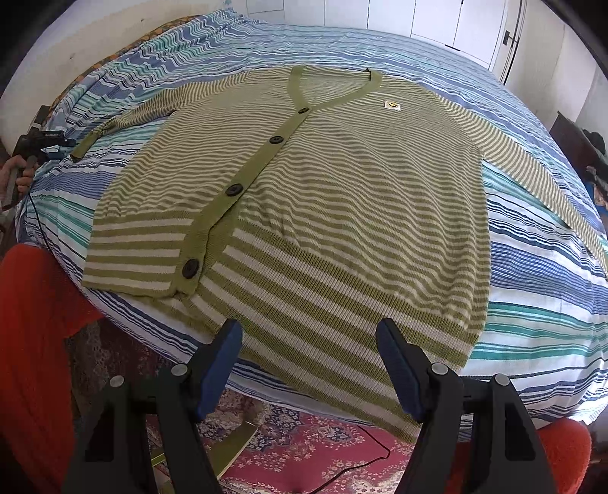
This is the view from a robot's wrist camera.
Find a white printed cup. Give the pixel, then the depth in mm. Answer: no white printed cup in view
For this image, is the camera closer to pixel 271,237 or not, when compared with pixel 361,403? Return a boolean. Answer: false
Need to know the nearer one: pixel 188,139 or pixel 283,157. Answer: pixel 283,157
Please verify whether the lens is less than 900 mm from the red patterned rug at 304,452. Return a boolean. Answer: true
